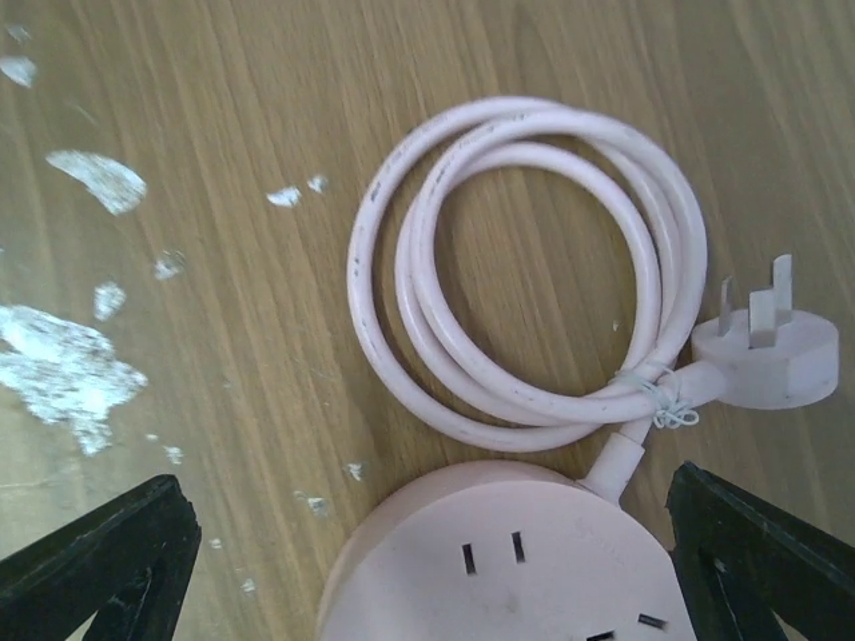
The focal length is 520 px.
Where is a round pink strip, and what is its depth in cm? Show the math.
Pixel: (508, 560)
Endpoints: (342, 550), (664, 550)
Apparent size = 664 - 342 = 322 px
True size ≈ 8.4 cm
Depth = focal length × true size / apparent size = 520 × 8.4 / 322 = 13.6 cm
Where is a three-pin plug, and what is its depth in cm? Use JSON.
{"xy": [768, 354], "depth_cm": 14.0}
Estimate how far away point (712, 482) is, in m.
0.082
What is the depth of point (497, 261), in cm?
16.5
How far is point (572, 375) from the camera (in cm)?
16.5
